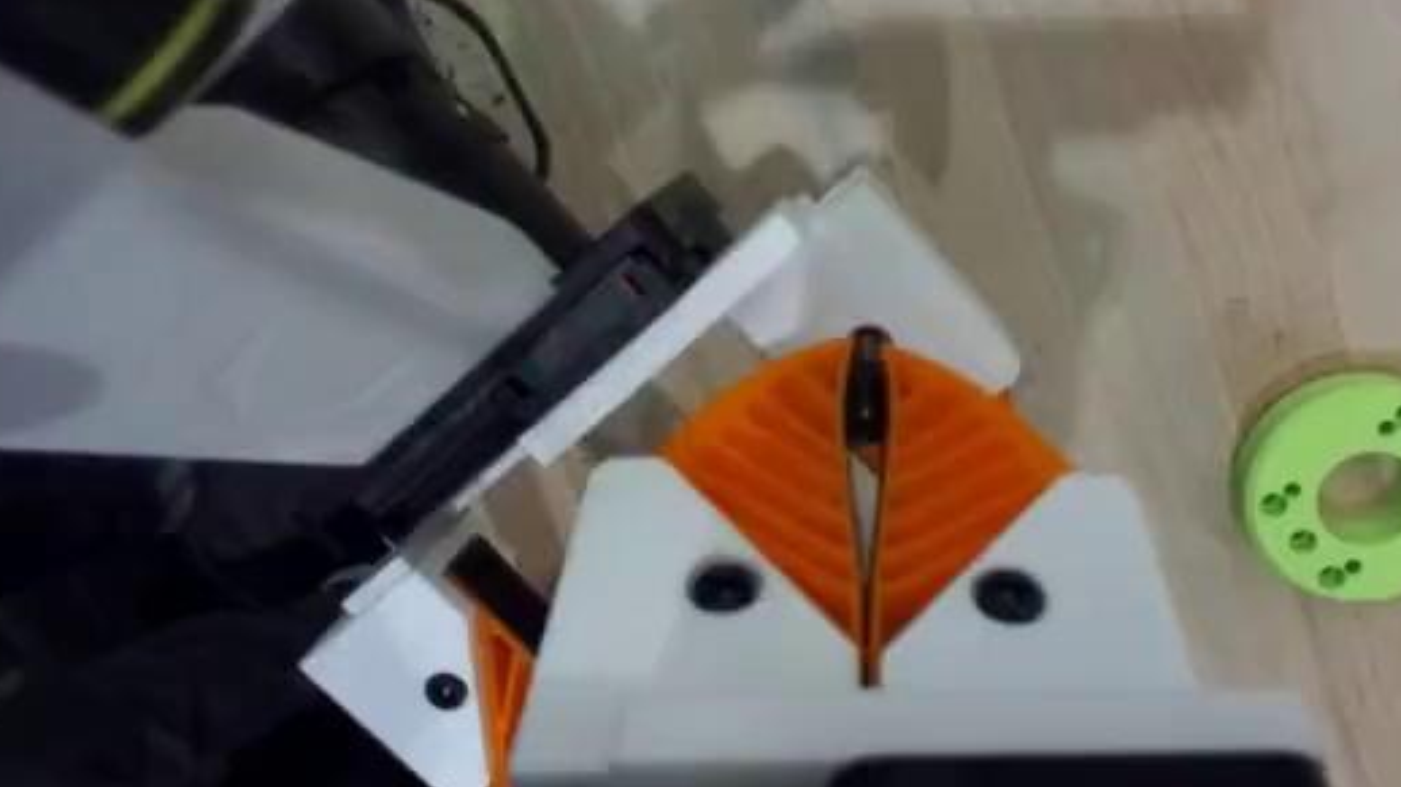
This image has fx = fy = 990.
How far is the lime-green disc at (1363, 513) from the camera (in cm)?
37.8
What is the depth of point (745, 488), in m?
0.142
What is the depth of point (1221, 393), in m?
0.371
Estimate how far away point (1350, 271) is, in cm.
35.6
